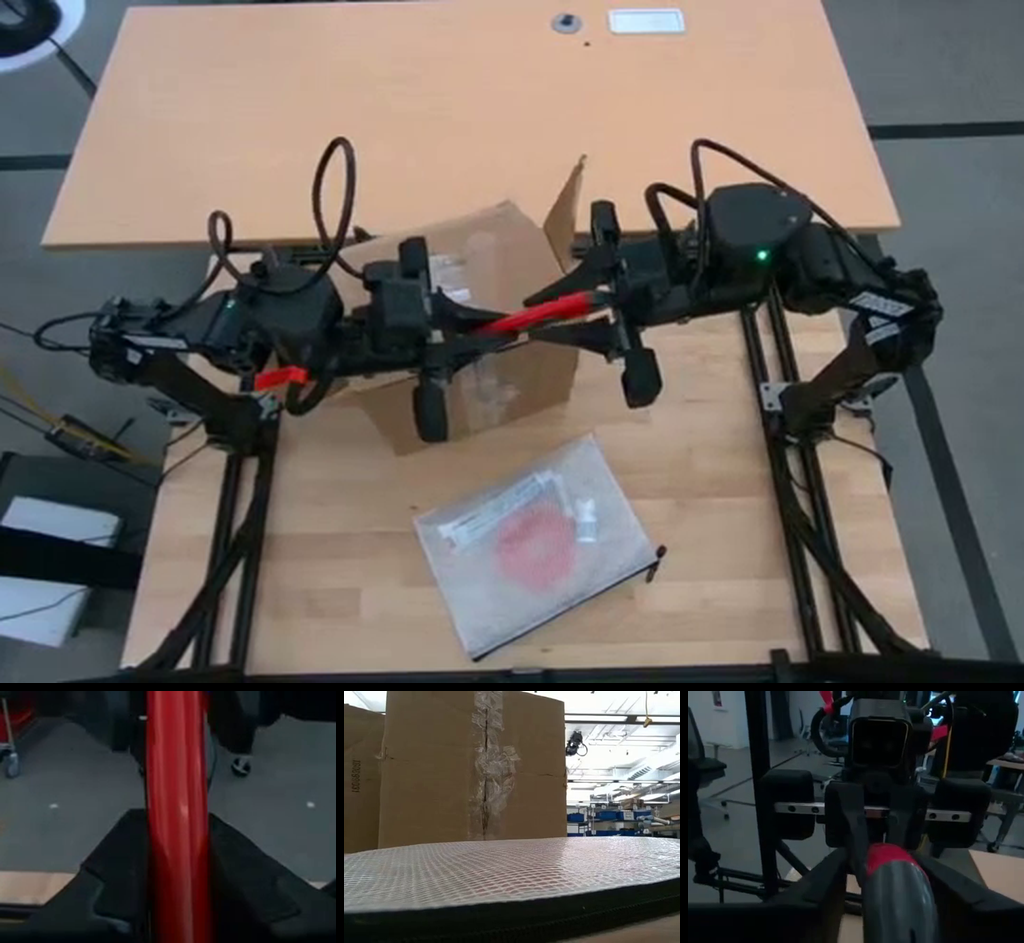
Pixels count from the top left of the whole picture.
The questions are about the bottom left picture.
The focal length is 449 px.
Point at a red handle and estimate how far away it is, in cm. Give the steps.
Location: (175, 764)
Opposite edges: (147, 786), (207, 784)
Size in pixels = √((207 − 147)² + (786 − 784)²) = 60 px
Actual size ≈ 1.3 cm
Depth = focal length × actual size / size in pixels = 449 × 1.3 / 60 = 9.7 cm
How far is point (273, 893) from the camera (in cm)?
6.7
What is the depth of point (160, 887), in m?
0.09
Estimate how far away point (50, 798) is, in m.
2.85
